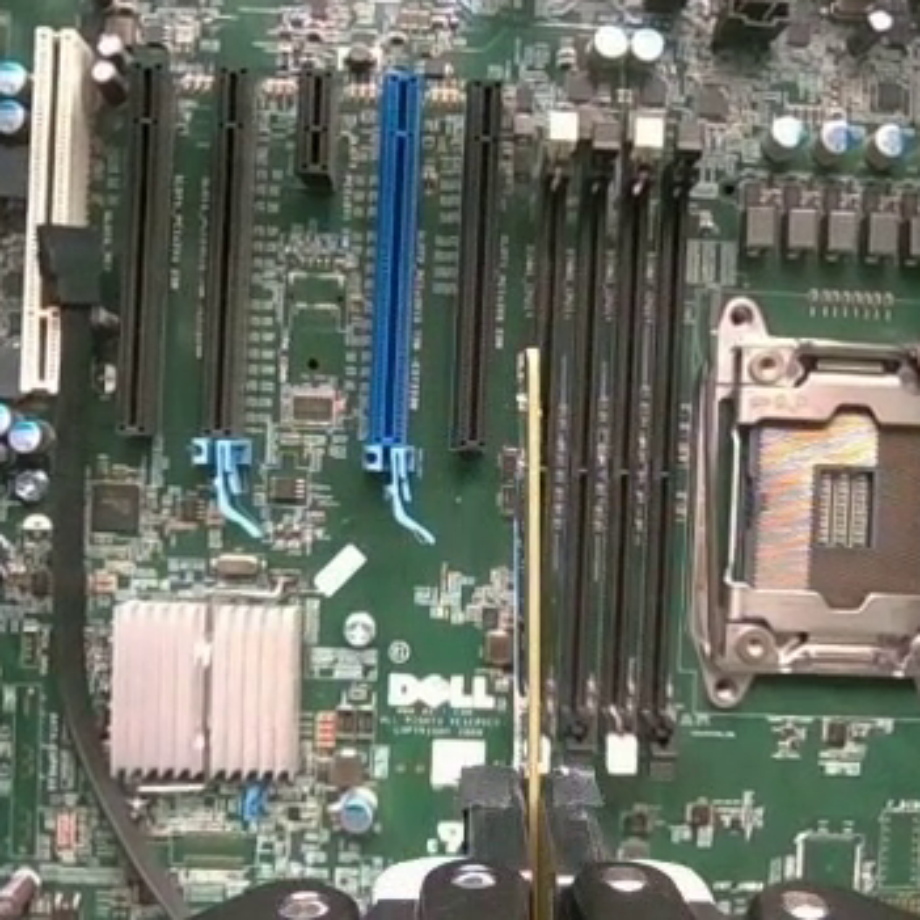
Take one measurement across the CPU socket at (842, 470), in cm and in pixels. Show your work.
Real size ≈ 8.4 cm
Opposite edges: (837, 675), (846, 345)
Apparent size = √((846 − 837)² + (675 − 345)²) = 330 px
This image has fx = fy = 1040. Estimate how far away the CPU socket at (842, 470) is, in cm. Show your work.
Distance = focal length × real size / apparent size = 1040 × 8.4 / 330 = 26.5 cm
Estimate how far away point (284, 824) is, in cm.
26.0
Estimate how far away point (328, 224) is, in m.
0.260
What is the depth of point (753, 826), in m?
0.266
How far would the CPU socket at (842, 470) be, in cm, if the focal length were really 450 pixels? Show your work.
Distance = focal length × real size / apparent size = 450 × 8.4 / 330 = 11.5 cm
